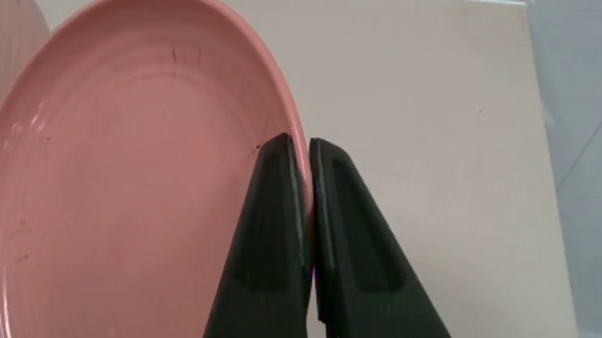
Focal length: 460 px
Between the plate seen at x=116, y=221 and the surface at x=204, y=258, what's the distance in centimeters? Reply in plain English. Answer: Close to 4.8 cm.
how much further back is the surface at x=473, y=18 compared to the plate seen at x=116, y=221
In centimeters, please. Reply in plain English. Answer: Around 43.6 cm, I think.
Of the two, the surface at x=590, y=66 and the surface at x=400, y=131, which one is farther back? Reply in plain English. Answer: The surface at x=590, y=66.
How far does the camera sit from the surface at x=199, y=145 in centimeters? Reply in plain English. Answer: Roughly 16.0 cm.
